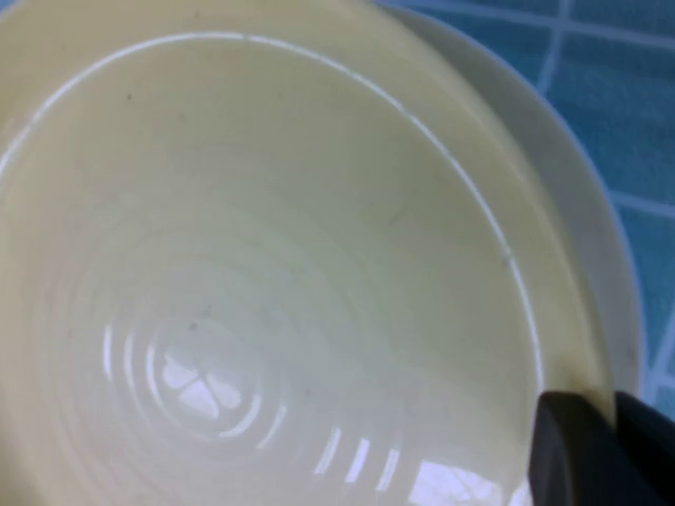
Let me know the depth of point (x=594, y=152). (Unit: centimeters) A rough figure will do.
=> I'd say 18 centimeters.
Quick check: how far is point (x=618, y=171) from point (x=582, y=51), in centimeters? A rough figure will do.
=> Roughly 4 centimeters.
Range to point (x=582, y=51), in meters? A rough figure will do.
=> Around 0.18 meters.
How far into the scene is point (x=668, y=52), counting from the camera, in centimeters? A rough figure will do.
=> 17 centimeters.
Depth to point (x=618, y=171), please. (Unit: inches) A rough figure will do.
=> Estimated at 7 inches.
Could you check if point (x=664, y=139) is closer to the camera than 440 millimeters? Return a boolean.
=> True
